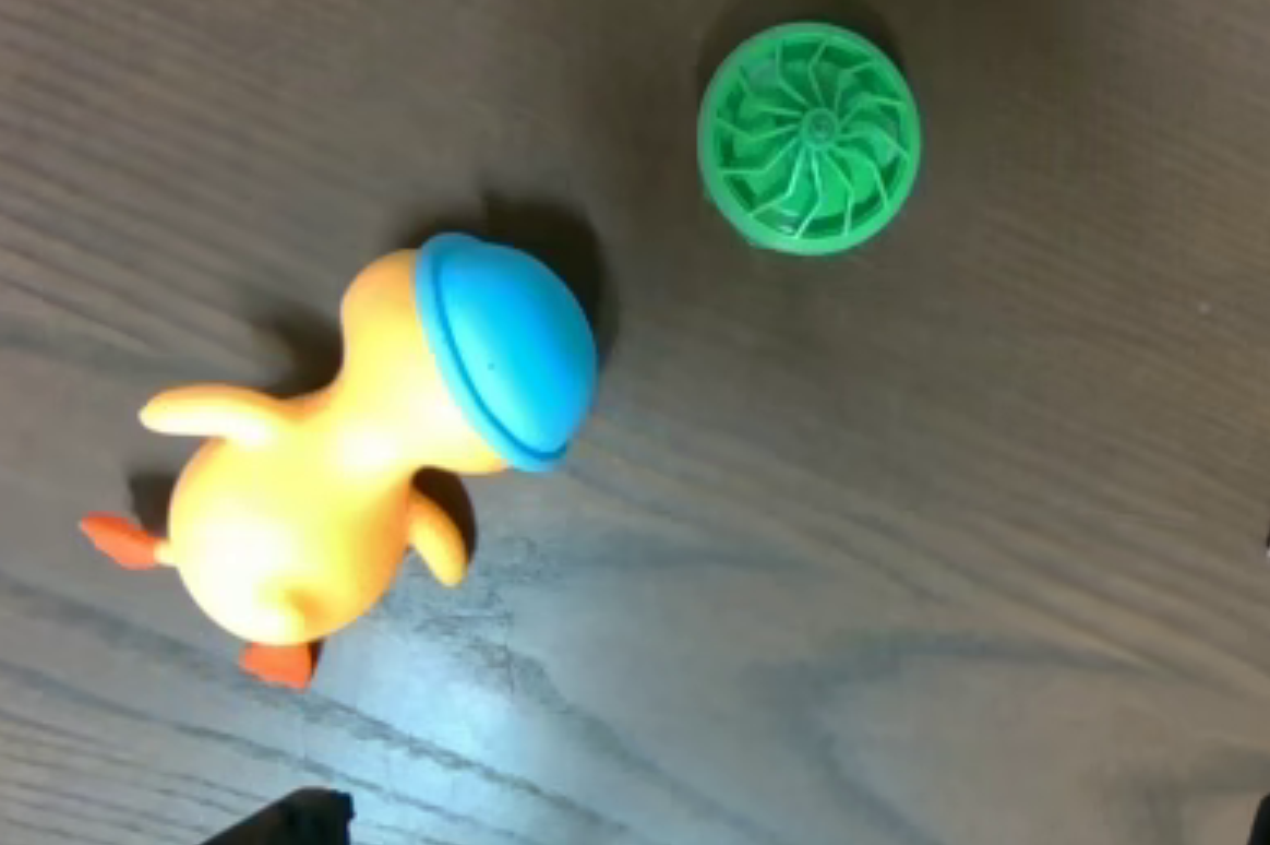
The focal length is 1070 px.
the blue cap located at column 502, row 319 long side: 5 centimetres.
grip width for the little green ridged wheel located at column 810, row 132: 5 centimetres.
